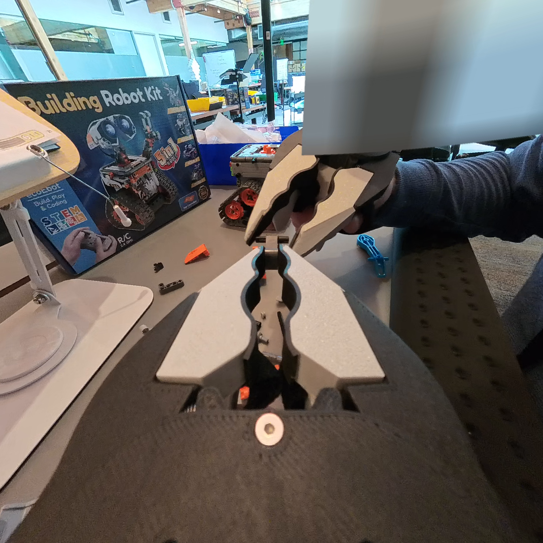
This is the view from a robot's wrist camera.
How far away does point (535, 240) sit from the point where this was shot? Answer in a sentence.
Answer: Point (535, 240) sits 159.7 cm from the camera.
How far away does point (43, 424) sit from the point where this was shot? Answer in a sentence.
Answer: Point (43, 424) sits 19.1 cm from the camera.
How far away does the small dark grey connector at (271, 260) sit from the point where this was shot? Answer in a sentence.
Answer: The small dark grey connector at (271, 260) sits 13.6 cm from the camera.
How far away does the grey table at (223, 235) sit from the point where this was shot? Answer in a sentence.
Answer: The grey table at (223, 235) sits 41.6 cm from the camera.
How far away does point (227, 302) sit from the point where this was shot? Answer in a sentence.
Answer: Point (227, 302) sits 9.0 cm from the camera.
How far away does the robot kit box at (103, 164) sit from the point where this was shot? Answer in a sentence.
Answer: The robot kit box at (103, 164) sits 33.9 cm from the camera.
